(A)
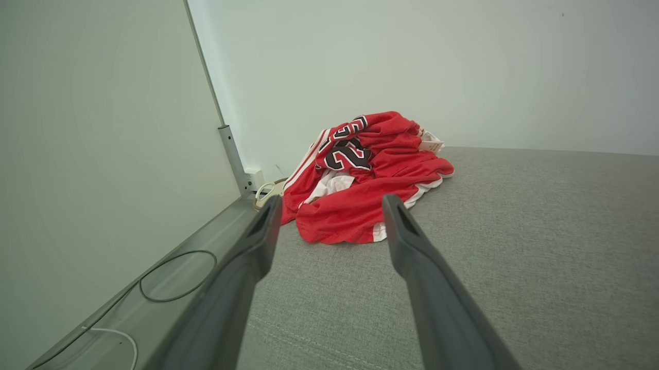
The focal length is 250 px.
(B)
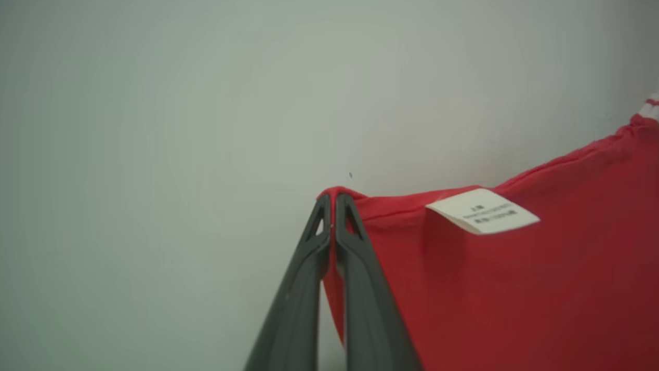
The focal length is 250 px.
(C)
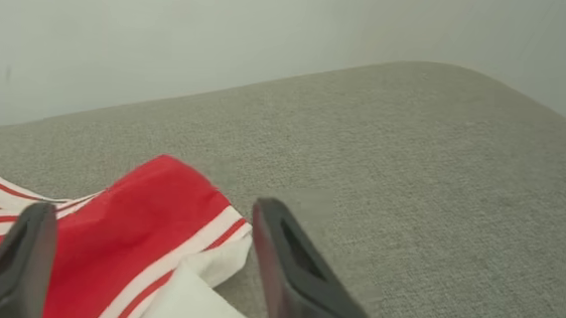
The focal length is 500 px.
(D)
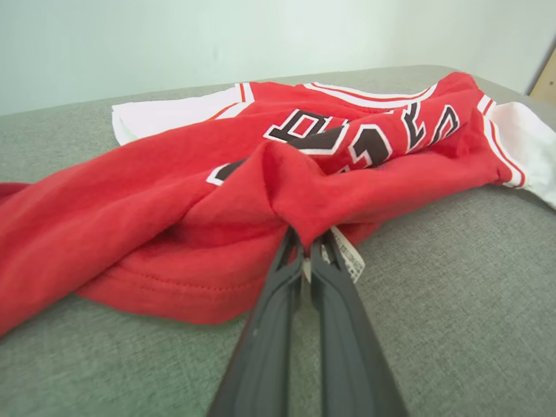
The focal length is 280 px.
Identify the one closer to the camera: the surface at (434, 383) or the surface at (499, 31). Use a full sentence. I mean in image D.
For the surface at (434, 383) versus the surface at (499, 31), closer to the camera is the surface at (434, 383).

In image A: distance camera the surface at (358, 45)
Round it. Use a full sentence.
The range from the camera to the surface at (358, 45) is 67cm.

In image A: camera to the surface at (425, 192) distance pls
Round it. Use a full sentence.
Relative to the camera, the surface at (425, 192) sits at a depth of 35cm.

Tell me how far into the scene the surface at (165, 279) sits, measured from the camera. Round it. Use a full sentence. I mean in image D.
The depth of the surface at (165, 279) is 12cm.

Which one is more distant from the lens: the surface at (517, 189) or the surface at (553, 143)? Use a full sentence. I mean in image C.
Of the pair the surface at (517, 189) and the surface at (553, 143), the one farther out is the surface at (553, 143).

